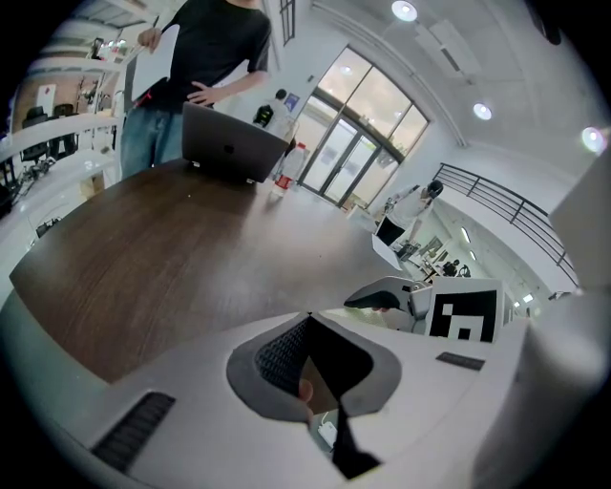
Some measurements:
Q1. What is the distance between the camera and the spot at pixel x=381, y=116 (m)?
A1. Roughly 3.264 meters.

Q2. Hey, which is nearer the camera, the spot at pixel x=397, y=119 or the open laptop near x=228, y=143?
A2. The open laptop near x=228, y=143.

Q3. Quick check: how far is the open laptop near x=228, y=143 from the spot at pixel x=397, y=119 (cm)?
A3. Roughly 558.3 centimeters.

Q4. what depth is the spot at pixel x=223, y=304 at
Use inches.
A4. Roughly 7.0 inches.

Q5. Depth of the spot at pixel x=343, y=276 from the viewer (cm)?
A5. Roughly 38.0 centimeters.

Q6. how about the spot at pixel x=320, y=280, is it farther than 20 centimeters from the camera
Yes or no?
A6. Yes.

